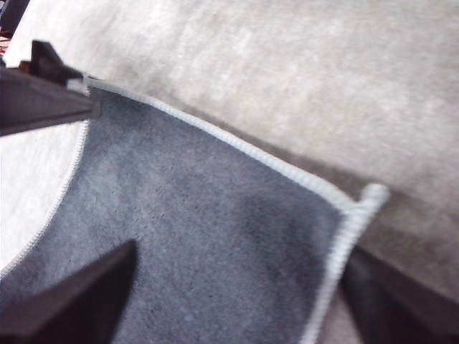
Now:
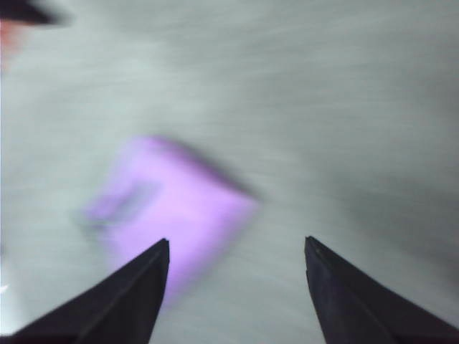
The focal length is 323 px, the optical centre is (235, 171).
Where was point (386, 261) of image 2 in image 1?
out of view
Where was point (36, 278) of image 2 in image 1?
out of view
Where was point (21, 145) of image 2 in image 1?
out of view
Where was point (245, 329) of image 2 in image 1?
out of view
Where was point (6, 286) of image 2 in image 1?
out of view
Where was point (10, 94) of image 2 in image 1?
out of view
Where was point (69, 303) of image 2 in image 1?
on the gripper
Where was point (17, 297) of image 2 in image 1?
out of view
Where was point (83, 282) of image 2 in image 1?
out of view
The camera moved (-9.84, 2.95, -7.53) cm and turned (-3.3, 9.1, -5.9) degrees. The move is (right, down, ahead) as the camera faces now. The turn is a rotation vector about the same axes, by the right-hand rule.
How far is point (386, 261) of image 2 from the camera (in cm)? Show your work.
Match in image 1: out of view, so can't triangulate
Estimated depth ≈ 20.9 cm
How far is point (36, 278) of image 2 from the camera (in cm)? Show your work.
Match in image 1: out of view, so can't triangulate
Estimated depth ≈ 35.4 cm
